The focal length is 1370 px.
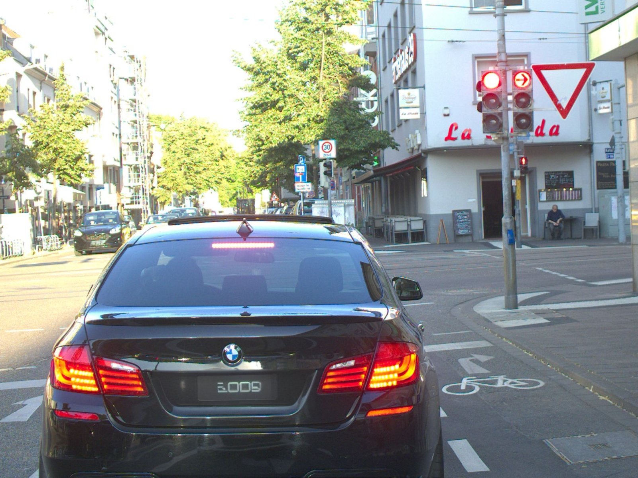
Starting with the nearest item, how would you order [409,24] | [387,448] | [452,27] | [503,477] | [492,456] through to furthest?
[387,448], [503,477], [492,456], [452,27], [409,24]

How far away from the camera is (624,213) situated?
46.7m

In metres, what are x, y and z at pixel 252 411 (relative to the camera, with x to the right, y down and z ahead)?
(-0.27, 0.71, 5.66)

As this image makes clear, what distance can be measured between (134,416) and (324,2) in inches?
1759

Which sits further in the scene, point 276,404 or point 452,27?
point 452,27

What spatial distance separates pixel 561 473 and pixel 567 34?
4052 centimetres

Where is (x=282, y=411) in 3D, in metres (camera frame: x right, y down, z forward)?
(-0.15, 0.71, 5.64)

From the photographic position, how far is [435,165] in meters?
48.5

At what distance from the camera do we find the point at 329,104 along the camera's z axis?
1977 inches

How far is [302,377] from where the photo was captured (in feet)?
18.3

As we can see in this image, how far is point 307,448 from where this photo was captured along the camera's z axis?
558 cm

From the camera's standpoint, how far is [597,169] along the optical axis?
46.8m

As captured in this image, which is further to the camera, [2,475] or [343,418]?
[2,475]

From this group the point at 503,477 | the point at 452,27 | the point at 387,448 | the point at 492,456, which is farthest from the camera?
the point at 452,27

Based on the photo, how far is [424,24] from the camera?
51.0 meters

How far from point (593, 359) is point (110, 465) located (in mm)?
7200

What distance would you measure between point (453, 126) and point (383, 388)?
136ft

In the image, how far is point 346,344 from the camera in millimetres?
5611

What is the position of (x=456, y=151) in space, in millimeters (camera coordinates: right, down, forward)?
(4696, -2957, 46728)

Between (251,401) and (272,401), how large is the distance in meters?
0.09

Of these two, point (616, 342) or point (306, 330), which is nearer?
point (306, 330)

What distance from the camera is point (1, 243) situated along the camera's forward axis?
153 ft

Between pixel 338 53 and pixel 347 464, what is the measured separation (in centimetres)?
4591
